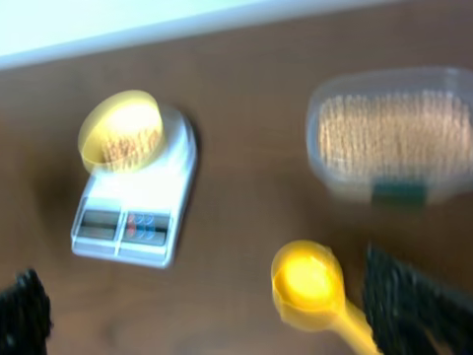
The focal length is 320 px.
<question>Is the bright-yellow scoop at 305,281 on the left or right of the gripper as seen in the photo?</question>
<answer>right</answer>
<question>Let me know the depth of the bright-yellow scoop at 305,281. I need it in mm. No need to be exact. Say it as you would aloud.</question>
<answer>three hundred seven millimetres</answer>
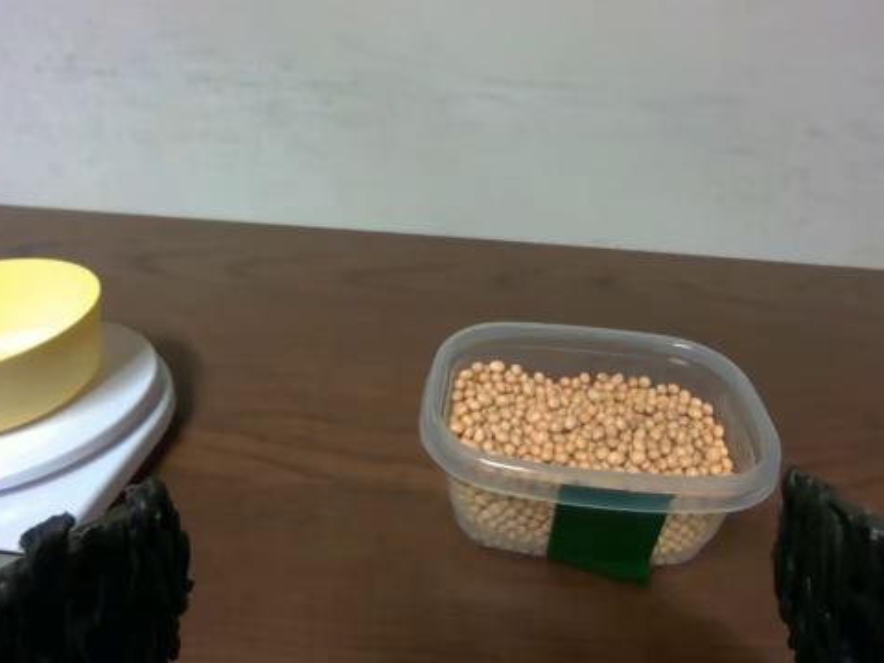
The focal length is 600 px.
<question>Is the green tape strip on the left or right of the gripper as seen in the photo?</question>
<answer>right</answer>
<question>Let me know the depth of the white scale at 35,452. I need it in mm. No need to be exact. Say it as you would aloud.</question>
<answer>two hundred ninety millimetres</answer>
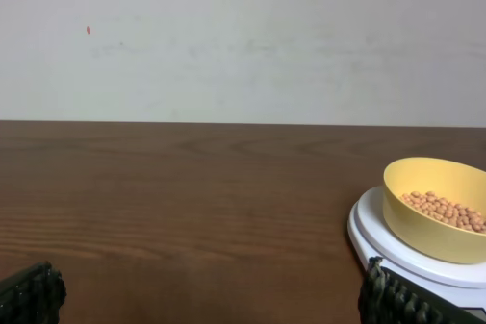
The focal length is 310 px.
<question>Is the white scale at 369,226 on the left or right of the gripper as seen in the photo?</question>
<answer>right</answer>
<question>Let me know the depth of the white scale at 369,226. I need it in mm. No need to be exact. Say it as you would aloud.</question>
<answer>two hundred ninety-seven millimetres</answer>
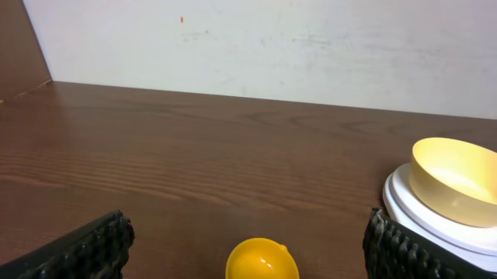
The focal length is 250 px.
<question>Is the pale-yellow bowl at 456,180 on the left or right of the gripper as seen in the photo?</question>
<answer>right</answer>
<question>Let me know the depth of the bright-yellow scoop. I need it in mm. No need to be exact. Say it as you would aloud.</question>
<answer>two hundred forty-four millimetres</answer>
